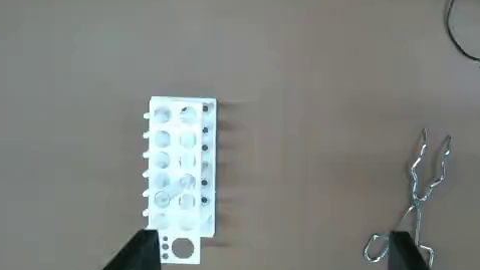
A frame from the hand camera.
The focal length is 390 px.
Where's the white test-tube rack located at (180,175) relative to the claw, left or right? Left
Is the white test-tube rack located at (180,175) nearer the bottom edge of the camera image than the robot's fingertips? No
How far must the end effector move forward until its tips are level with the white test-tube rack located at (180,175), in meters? ~0.352 meters
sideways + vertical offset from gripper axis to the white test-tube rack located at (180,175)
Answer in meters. 0.154 meters left; 0.082 meters down
